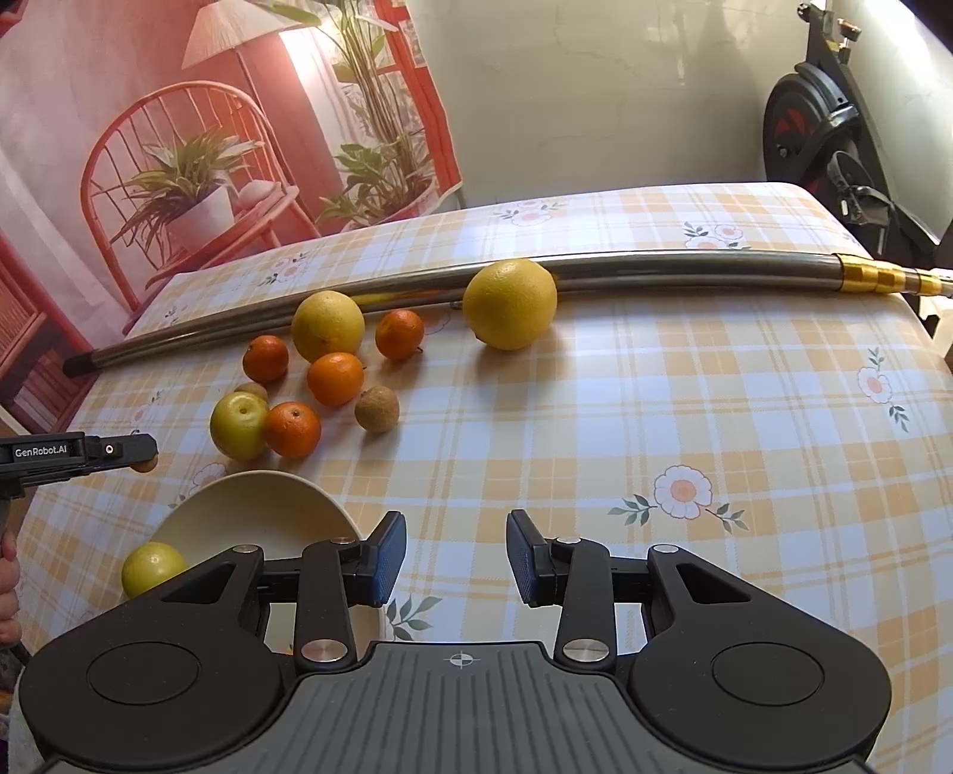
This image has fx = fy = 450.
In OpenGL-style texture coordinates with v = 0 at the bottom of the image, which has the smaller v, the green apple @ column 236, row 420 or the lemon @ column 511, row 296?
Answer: the green apple
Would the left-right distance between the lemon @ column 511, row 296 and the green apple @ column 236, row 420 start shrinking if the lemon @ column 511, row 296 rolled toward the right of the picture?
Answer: no
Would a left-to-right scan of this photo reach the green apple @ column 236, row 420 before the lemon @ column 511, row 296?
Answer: yes
